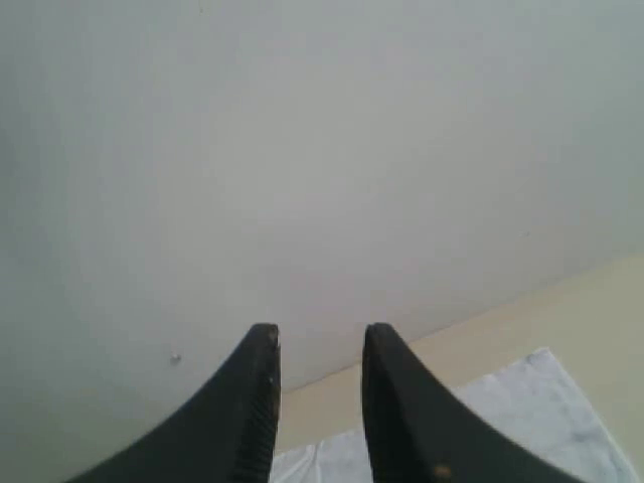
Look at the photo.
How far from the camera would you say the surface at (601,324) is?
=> roughly 531 millimeters
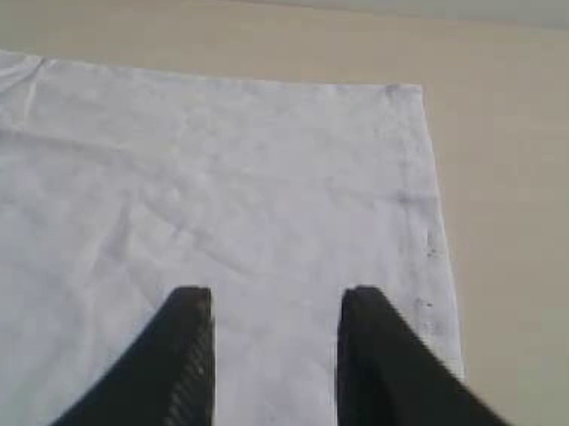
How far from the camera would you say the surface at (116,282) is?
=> roughly 384 millimeters
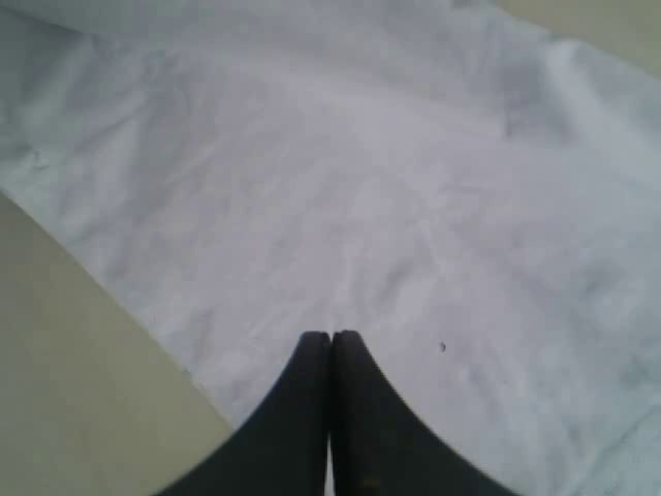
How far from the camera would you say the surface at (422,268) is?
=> roughly 219 millimeters
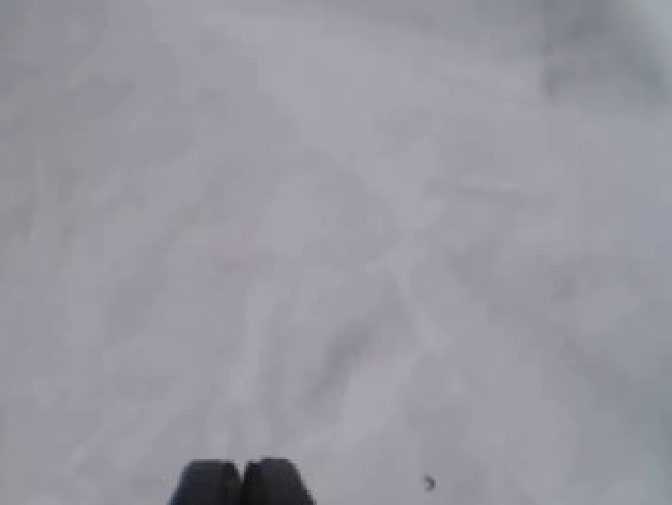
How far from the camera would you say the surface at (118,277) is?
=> roughly 221 millimeters
